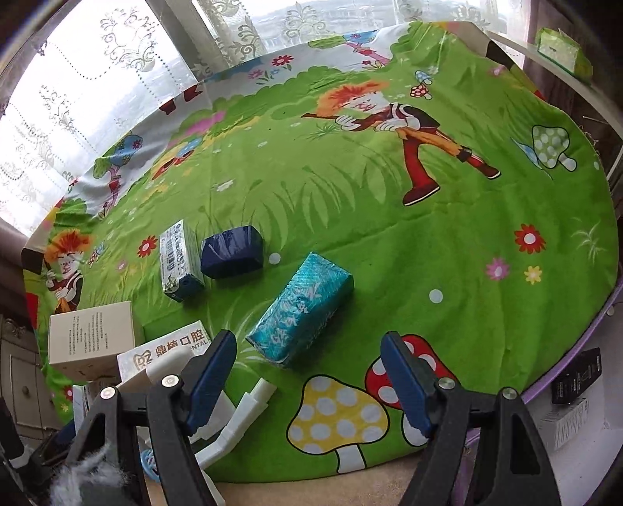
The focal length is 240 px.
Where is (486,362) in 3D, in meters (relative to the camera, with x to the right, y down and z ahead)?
(0.115, 0.059, 0.113)

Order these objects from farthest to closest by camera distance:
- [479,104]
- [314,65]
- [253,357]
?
1. [314,65]
2. [479,104]
3. [253,357]

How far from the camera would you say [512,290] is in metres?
0.123

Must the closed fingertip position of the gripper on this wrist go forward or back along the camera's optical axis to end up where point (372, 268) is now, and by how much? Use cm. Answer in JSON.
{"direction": "forward", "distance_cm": 3.4}

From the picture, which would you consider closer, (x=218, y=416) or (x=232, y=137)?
(x=218, y=416)

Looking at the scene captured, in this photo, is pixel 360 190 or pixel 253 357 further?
pixel 360 190

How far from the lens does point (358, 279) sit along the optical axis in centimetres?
16.2

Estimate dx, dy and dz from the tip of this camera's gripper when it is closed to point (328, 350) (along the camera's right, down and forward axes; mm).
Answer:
(13, 16, 19)

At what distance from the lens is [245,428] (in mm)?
130

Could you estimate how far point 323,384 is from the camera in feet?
0.460

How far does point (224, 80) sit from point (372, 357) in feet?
1.788

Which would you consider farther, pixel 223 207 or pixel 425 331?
pixel 223 207

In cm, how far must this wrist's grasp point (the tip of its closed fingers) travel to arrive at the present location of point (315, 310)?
1.5

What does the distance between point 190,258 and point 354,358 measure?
0.152 m

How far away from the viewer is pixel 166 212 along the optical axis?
26.9 cm

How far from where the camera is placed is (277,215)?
20.7cm

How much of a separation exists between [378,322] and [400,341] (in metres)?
0.045

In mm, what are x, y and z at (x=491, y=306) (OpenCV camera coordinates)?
(125, 25, 126)

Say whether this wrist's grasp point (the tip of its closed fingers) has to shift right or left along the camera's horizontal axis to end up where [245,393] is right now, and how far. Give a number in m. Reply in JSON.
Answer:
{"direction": "left", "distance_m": 0.041}

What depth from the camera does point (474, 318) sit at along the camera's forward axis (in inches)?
5.03

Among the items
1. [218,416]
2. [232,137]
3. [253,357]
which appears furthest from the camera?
[232,137]

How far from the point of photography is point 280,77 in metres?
0.347

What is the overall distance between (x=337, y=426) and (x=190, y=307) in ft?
0.499

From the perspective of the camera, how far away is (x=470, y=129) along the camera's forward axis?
190 millimetres

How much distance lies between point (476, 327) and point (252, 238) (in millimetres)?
172

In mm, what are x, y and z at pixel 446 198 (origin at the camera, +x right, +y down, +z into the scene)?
(115, -58, 168)

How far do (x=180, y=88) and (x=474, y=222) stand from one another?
594 millimetres
